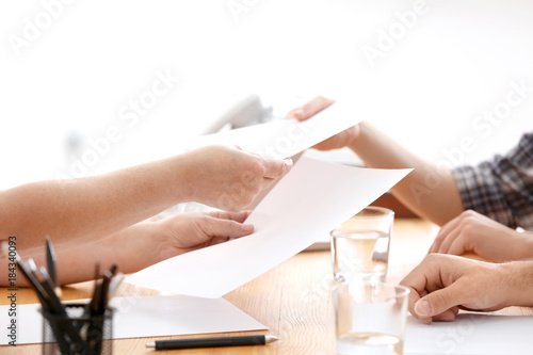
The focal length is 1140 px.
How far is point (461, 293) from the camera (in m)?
1.150
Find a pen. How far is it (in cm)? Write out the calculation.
Position in the image: (211, 342)
Endpoints: (146, 345), (277, 339)
Span in pixels = √((277 − 146)² + (345 − 339)²) = 131 px
Physical span ≈ 12.7 cm
Distance = focal length × physical span / span in pixels = 1140 × 12.7 / 131 = 110.5 cm
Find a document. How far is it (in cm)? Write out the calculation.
Position in the image: (275, 229)
Endpoints: (145, 287), (409, 170)
Span in pixels = √((409 − 145)² + (287 − 170)²) = 289 px
Physical span ≈ 32.3 cm
Distance = focal length × physical span / span in pixels = 1140 × 32.3 / 289 = 127.4 cm
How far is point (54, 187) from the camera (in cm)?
114.2
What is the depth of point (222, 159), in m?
1.219
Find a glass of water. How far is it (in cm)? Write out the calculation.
Position in the image: (362, 245)
Endpoints: (341, 281), (381, 207)
Span in pixels = √((381 − 341)² + (281 − 207)²) = 84 px
Physical span ≈ 9.5 cm
Distance = focal length × physical span / span in pixels = 1140 × 9.5 / 84 = 128.9 cm
